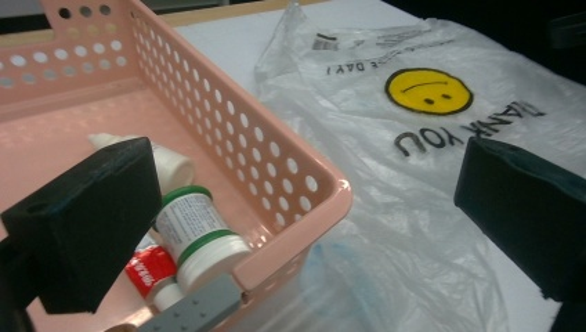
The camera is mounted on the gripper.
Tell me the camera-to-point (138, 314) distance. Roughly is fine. Approximately 16 centimeters.
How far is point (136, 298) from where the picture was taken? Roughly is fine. Approximately 17 centimeters.
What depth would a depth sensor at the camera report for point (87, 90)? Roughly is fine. Approximately 28 centimeters.
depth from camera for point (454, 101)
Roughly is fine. Approximately 36 centimeters.
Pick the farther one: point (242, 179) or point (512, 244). Point (242, 179).
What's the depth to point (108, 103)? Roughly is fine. Approximately 28 centimeters.
